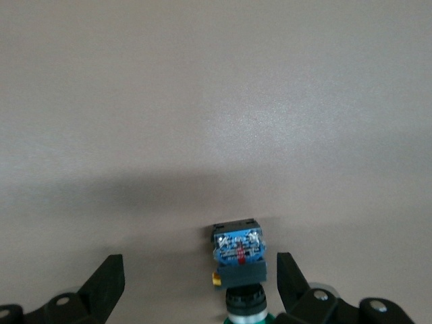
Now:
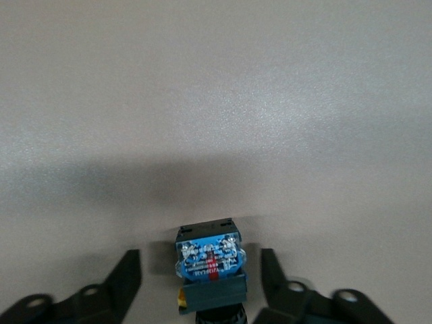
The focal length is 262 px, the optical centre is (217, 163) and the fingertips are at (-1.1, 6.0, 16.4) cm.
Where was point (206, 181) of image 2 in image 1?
[234, 189]
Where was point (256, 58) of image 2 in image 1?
[274, 94]
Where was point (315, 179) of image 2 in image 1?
[320, 188]
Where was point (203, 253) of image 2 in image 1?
[234, 243]
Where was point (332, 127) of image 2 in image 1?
[333, 148]
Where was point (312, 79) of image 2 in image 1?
[317, 111]
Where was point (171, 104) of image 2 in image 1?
[208, 129]
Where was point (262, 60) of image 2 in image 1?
[278, 96]
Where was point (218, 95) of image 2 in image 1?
[244, 122]
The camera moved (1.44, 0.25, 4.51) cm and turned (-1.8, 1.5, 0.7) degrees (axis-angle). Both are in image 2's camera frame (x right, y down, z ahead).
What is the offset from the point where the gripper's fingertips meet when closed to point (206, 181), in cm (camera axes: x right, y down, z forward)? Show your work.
In image 1: (234, 189)
Lens distortion: small
Without the rotation = (234, 189) rotated by (1.8, -1.5, -0.7) degrees = (227, 181)
Parallax in x = 227 - 206 = 21 px
Pixels from centre = 227 - 217 = 10 px
Depth = (focal length * move right - pixels from centre * move ahead) / parallax = (262 * 1.44 - 10 * 4.51) / 21 = (377.28 - 45.1) / 21 = 332.18 / 21 = 15.8 cm
Right of the camera = (x - centre x) * depth / focal length = (206 - 217) * 15.8 / 262 = -0.7 cm
Down from the camera = (y - centre y) * depth / focal length = (181 - 163) * 15.8 / 262 = 1.1 cm
From the fingertips = (right, down, depth) - fingertips = (-0.7, 1.1, 15.8) - (-1.1, 6.0, 16.4) = (0.4, -4.9, -0.6) cm
Between the fingers? no
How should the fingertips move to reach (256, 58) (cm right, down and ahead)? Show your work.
In image 1: (274, 94)
Lens distortion: small
Without the rotation = (274, 94) rotated by (1.8, -1.5, -0.7) degrees = (266, 85)
Parallax in y = 85 - 58 = 27 px
Pixels from centre = 85 - 163 = -78 px
Depth = (focal length * move down - pixels from centre * move ahead) / parallax = (262 * 0.25 - (-78) * 4.51) / 27 = (65.5 - (-351.78)) / 27 = 417.28 / 27 = 15.5 cm
Right of the camera = (x - centre x) * depth / focal length = (256 - 217) * 15.5 / 262 = 2.3 cm
Down from the camera = (y - centre y) * depth / focal length = (58 - 163) * 15.5 / 262 = -6.2 cm
From the fingertips = (right, down, depth) - fingertips = (2.3, -6.2, 15.5) - (-1.1, 6.0, 16.4) = (3.4, -12.2, -0.9) cm
Between the fingers? no
